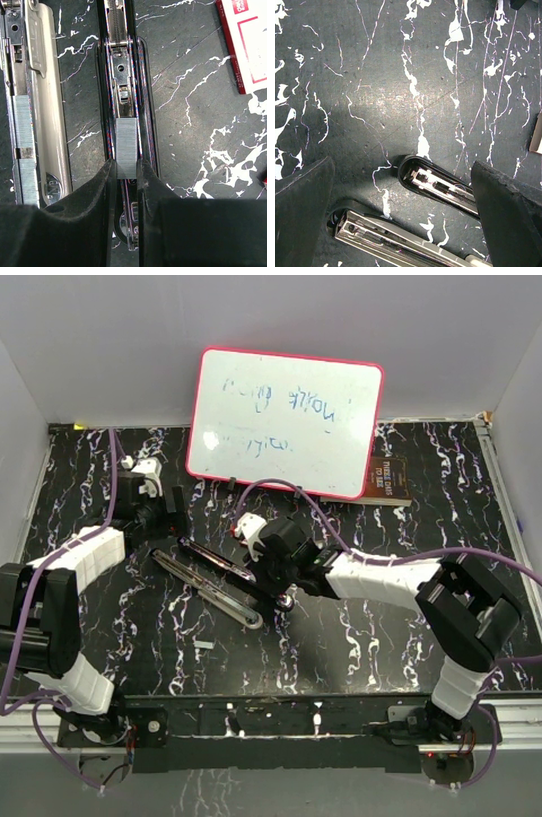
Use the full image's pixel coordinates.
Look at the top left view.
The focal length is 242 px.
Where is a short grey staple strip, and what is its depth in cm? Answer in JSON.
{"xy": [126, 145], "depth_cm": 14.7}
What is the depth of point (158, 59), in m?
0.175
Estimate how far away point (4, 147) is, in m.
0.185
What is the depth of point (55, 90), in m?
0.171
